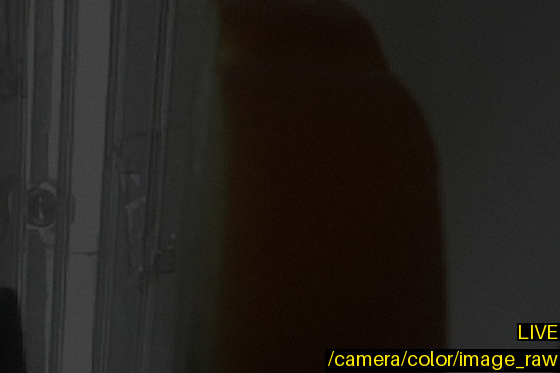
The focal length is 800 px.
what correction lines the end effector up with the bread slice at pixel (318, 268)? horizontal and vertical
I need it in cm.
right by 0.1, up by 4.0
